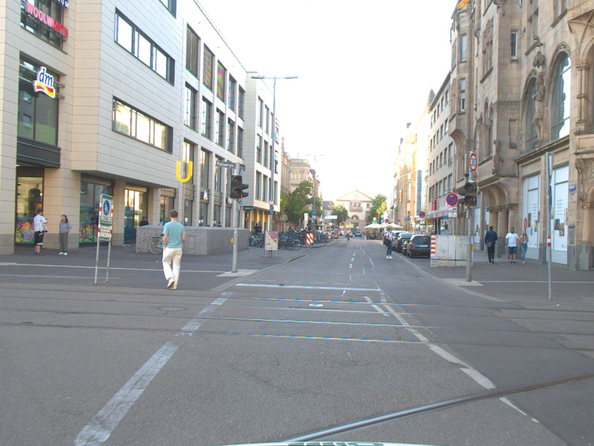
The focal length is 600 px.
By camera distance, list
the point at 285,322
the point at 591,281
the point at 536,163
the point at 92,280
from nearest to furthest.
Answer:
1. the point at 285,322
2. the point at 92,280
3. the point at 591,281
4. the point at 536,163

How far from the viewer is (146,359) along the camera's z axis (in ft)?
23.7

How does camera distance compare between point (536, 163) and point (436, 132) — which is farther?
point (436, 132)

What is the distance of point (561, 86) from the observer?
88.8 feet

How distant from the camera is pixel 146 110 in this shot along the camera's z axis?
1397 inches

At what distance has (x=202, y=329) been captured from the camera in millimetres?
9482

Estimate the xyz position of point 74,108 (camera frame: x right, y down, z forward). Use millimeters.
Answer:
(-10921, -5337, 29473)

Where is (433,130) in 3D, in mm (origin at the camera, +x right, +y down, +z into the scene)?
(16981, -10933, 74279)

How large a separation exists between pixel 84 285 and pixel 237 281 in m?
4.28

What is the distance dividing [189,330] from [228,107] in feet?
181

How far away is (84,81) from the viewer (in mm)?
29553

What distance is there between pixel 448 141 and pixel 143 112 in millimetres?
36020

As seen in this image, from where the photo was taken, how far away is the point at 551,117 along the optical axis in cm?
2820

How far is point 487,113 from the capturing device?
3678 centimetres

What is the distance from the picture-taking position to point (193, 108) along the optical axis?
171 feet

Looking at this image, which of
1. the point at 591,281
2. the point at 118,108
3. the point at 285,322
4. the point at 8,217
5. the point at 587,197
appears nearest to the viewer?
the point at 285,322

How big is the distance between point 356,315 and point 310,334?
268 centimetres

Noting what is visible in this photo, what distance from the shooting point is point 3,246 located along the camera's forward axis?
24057 millimetres

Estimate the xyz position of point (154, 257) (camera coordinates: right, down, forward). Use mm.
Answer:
(-6715, 1546, 28452)

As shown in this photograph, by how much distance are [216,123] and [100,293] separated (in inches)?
1766

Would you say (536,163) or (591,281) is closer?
(591,281)

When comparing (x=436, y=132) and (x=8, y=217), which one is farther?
(x=436, y=132)

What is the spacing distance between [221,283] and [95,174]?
1664 centimetres
